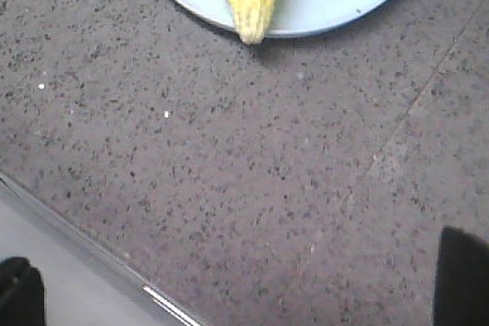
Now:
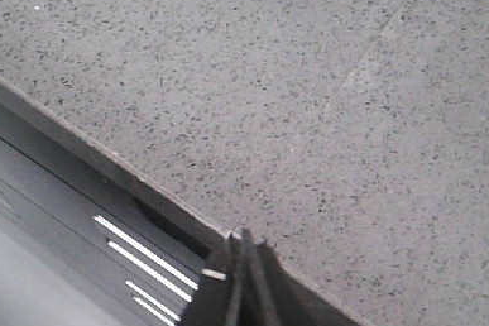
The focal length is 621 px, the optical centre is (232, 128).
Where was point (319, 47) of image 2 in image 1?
[342, 128]
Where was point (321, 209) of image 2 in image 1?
[343, 318]
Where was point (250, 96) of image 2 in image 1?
[268, 187]
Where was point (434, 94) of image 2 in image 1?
[466, 183]
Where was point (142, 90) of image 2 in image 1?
[153, 181]
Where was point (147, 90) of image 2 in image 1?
[158, 181]
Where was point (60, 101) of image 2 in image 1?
[67, 195]
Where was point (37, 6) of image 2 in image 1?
[41, 85]
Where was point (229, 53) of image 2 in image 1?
[245, 136]
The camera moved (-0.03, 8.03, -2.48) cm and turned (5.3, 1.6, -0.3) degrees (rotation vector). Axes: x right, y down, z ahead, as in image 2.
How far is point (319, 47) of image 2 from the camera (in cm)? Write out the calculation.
In image 1: (342, 128)
Lens distortion: small
With the camera's turn undone = (342, 128) rotated by (-5.3, -1.6, 0.3) degrees = (324, 186)
Disparity in y = 186 - 47 = 139 px
Pixels from centre = 186 - 128 = 58 px
Depth = (focal length * move down - pixels from centre * move ahead) / disparity = (621 * 8.03 - 58 * (-2.48)) / 139 = (4986.63 - (-143.84)) / 139 = 5130.47 / 139 = 36.9 cm
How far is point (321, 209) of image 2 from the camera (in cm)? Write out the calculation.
In image 1: (343, 318)
Lens distortion: small
With the camera's turn undone = (343, 318) rotated by (-5.3, -1.6, 0.3) degrees = (327, 382)
Disparity in y = 382 - 209 = 173 px
Pixels from centre = 382 - 128 = 254 px
Depth = (focal length * move down - pixels from centre * move ahead) / disparity = (621 * 8.03 - 254 * (-2.48)) / 173 = (4986.63 - (-629.92)) / 173 = 5616.55 / 173 = 32.5 cm
